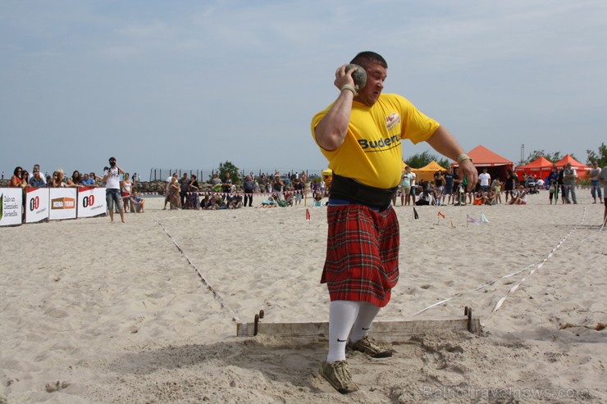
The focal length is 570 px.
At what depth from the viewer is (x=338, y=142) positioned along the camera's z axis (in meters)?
3.03

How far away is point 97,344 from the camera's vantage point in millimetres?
4062

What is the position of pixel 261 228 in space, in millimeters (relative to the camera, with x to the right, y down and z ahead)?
(-921, 572, 12469)

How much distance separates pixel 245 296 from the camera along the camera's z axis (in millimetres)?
5656

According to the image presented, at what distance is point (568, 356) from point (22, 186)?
1504cm

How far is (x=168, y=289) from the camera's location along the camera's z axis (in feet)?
19.5

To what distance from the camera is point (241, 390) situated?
118 inches

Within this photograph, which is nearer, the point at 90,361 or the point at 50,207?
the point at 90,361

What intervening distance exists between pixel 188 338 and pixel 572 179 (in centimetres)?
2095

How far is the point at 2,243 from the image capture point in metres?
10.4

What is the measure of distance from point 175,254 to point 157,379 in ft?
17.3

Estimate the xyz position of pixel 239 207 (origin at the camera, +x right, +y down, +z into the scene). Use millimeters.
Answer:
(-2635, 238, 23719)

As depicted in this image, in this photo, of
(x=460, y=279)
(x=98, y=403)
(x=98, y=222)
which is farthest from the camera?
(x=98, y=222)

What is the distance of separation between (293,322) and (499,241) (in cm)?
643

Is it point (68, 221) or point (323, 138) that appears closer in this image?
point (323, 138)

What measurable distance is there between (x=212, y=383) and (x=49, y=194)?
15061 millimetres

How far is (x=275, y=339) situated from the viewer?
4.00 metres

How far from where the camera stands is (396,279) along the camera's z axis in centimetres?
361

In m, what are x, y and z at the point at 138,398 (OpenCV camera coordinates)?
(-0.85, 1.01, 2.93)

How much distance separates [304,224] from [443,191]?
1300 cm

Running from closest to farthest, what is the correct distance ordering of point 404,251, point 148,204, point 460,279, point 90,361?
point 90,361, point 460,279, point 404,251, point 148,204

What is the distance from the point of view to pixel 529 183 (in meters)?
34.1

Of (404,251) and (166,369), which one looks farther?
(404,251)
